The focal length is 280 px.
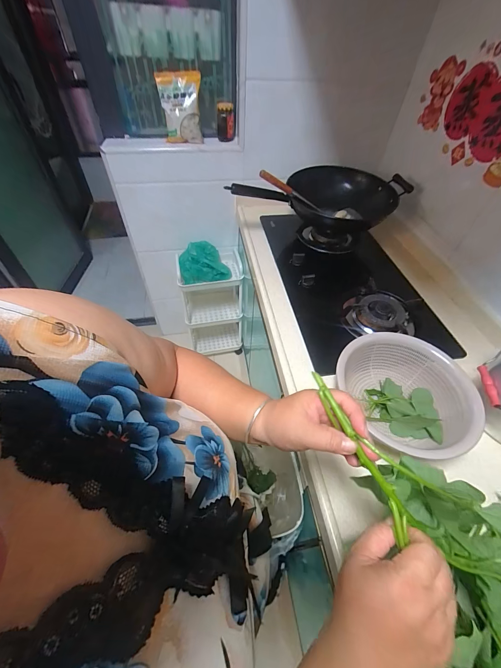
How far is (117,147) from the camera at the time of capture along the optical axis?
1.078 meters

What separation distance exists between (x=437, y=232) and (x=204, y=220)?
0.953 metres

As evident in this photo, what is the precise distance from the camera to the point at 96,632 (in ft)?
0.495

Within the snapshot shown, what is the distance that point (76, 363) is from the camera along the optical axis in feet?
0.682

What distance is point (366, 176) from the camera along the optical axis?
3.445 ft

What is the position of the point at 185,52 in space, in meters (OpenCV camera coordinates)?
(-0.238, -1.025, 1.011)

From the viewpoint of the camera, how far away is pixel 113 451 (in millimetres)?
204

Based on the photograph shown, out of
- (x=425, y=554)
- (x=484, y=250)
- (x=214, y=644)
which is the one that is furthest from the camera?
(x=484, y=250)

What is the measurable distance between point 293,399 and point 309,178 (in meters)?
1.041

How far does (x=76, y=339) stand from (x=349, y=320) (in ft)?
2.365

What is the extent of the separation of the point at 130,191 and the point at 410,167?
4.024 ft

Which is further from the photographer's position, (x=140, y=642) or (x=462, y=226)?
(x=462, y=226)

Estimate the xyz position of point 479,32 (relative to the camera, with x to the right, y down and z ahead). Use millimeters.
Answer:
(616, -811, 748)

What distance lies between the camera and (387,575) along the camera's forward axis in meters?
0.222

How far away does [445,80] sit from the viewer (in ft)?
2.905

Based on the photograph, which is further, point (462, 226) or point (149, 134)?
point (149, 134)

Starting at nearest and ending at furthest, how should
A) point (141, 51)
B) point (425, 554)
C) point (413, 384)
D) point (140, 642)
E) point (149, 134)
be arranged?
point (140, 642)
point (425, 554)
point (413, 384)
point (141, 51)
point (149, 134)

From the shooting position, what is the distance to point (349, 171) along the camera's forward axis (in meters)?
1.072

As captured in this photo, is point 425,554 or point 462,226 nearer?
point 425,554

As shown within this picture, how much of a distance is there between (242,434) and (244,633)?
17.1cm

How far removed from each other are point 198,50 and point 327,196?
68.0 cm

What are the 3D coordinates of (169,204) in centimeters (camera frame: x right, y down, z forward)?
(-35.8, -57.2, 123.0)

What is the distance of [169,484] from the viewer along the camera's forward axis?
23.1cm
